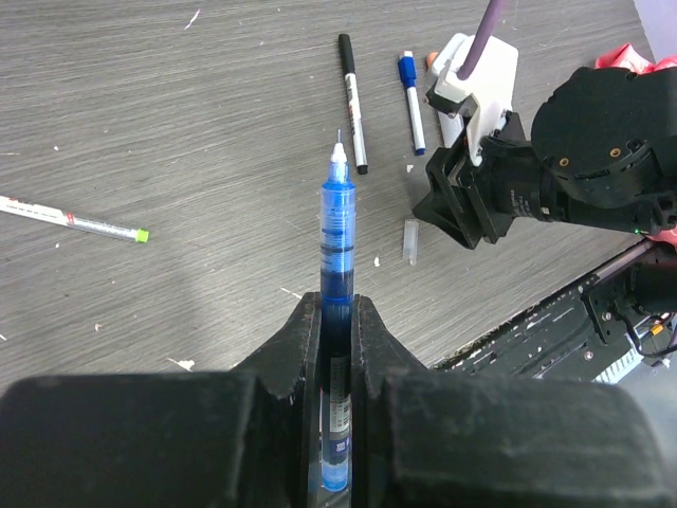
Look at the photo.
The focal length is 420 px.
far object pixel (347, 365) vs the table near (159, 106)	The table near (159, 106)
farther object (the blue pen near (337, 228) | pixel (308, 21))	Pixel (308, 21)
depth reading for pixel (106, 130)	32 cm
distance from camera to pixel (98, 113)	32 cm
closer to viewer pixel (74, 121) vs pixel (151, 430)	Pixel (151, 430)
estimated depth of pixel (36, 313)	29 cm
